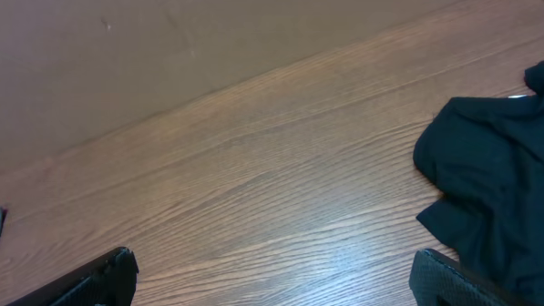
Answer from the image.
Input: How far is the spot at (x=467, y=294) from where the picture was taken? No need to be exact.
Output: About 7cm.
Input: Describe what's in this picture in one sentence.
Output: A wood-grain surface with a crumpled dark blue-green cloth at the right edge, a small dark object just in view at the left edge, and the black gripper tips in the bottom corners.
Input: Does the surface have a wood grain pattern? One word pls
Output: Yes
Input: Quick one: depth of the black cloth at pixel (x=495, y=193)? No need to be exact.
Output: About 38cm.
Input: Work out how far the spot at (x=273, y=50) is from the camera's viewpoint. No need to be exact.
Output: About 63cm.
